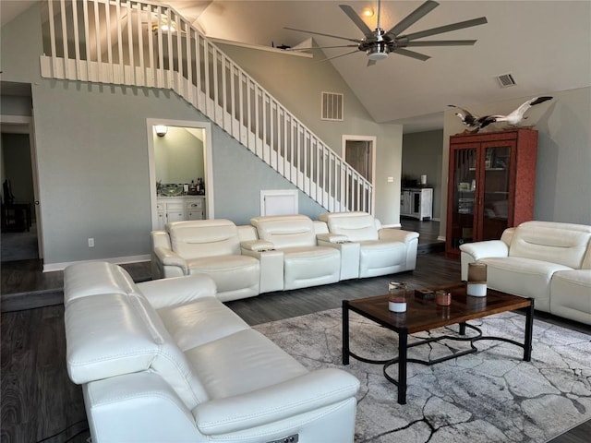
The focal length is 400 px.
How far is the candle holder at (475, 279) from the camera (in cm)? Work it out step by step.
Edge pixels: (477, 261), (476, 297)
True size ≈ 27.6 cm
Size in pixels = √((477 - 476)² + (297 - 261)²) = 36 px
Depth = focal length · true size / size in pixels = 400 · 27.6 / 36 = 306.7 cm
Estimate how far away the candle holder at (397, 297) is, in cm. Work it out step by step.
Edge pixels: (397, 281), (397, 313)
True size ≈ 21.8 cm
Size in pixels = 313 - 281 = 32 px
Depth = focal length · true size / size in pixels = 400 · 21.8 / 32 = 272.5 cm
